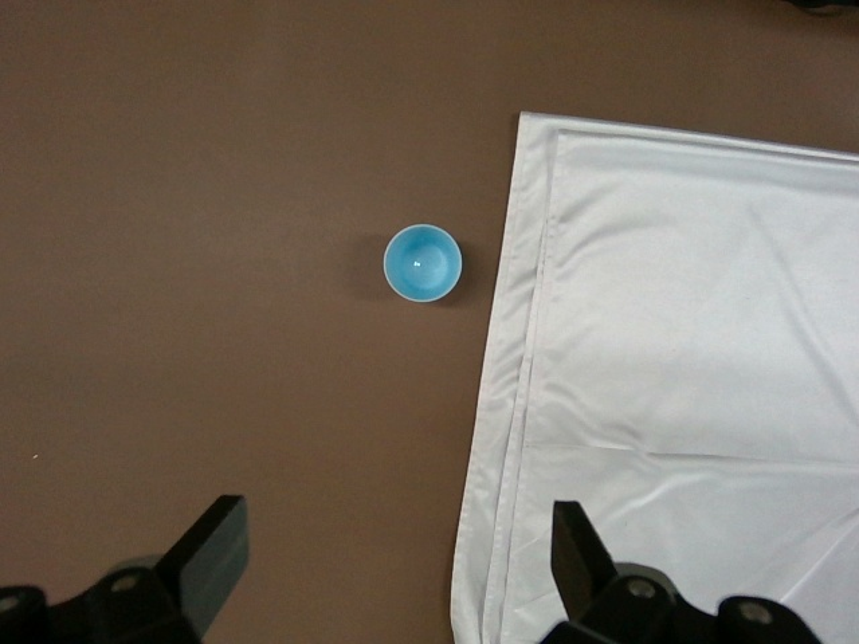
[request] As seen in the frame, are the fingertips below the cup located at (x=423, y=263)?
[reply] Yes.
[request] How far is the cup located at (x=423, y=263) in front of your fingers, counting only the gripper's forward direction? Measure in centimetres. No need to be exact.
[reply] Estimated 43 cm.
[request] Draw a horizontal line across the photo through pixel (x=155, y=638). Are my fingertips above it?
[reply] Yes.
